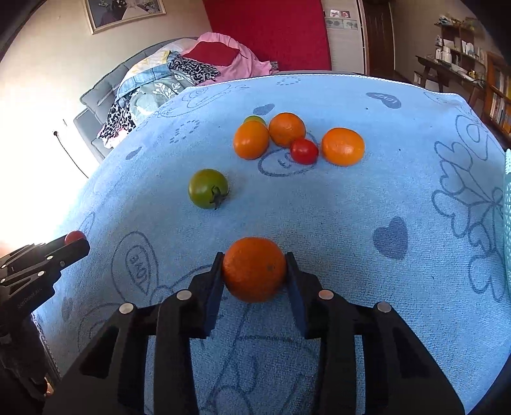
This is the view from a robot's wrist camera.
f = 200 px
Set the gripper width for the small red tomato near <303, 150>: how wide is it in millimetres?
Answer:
~27 mm.
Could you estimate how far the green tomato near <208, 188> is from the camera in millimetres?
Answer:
~155 mm.
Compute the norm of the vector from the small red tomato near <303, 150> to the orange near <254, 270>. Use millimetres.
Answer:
~122 mm.
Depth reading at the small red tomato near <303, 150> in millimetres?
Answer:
~171 mm.
